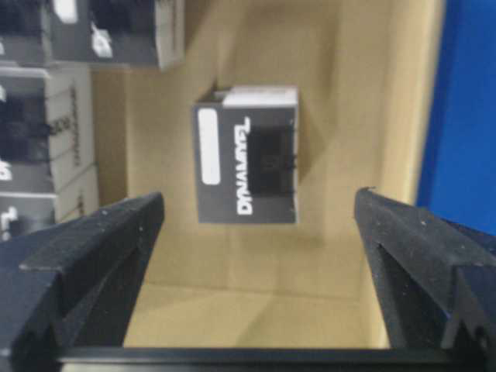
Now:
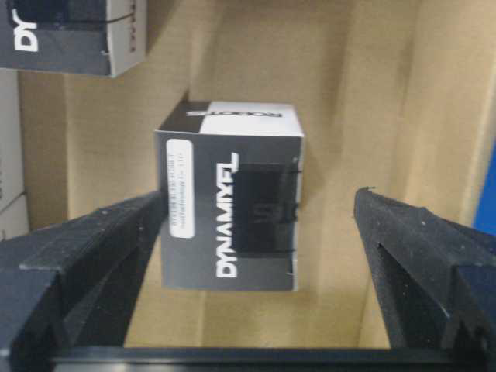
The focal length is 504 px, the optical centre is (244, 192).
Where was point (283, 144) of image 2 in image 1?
[282, 110]
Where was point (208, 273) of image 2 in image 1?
[231, 211]
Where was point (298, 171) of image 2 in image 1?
[294, 130]
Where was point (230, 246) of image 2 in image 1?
[246, 189]
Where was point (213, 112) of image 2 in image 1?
[233, 91]
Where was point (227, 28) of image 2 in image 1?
[244, 30]
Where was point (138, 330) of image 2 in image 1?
[181, 274]
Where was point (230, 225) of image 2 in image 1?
[246, 172]
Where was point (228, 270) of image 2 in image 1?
[245, 208]
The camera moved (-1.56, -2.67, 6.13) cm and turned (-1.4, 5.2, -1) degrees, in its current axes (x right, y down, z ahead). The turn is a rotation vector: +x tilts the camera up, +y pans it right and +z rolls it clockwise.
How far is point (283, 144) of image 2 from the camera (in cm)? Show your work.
In image 1: (282, 110)
Lens distortion: small
Corrected for the turn = (282, 110) rotated by (1.4, -5.2, 1) degrees = (238, 98)
Disparity in y = 98 - 144 = -46 px
Pixels from centre = 98 - 192 = -94 px
Depth = (focal length * move down - pixels from centre * move ahead) / disparity = (504 * (-2.67) - (-94) * 6.13) / (-46) = (-1345.68 - (-576.22)) / (-46) = -769.46 / (-46) = 16.7 cm
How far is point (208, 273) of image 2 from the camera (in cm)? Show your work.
In image 1: (231, 211)
Lens distortion: small
Corrected for the turn = (231, 211) rotated by (1.4, -5.2, 1) degrees = (185, 198)
Disparity in y = 198 - 273 = -75 px
Pixels from centre = 198 - 192 = 6 px
Depth = (focal length * move down - pixels from centre * move ahead) / disparity = (504 * (-2.67) - 6 * 6.13) / (-75) = (-1345.68 - 36.78) / (-75) = -1382.46 / (-75) = 18.4 cm
